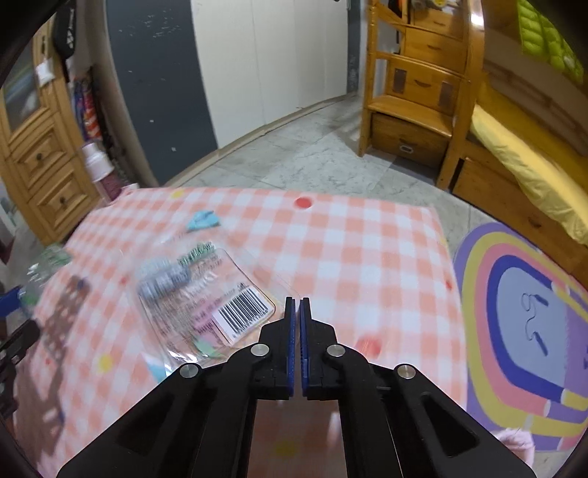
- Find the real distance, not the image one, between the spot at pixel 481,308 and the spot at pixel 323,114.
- About 163.1 centimetres, straight-line.
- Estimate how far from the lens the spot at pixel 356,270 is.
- It's about 15.1 centimetres away.
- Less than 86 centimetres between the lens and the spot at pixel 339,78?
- Nope
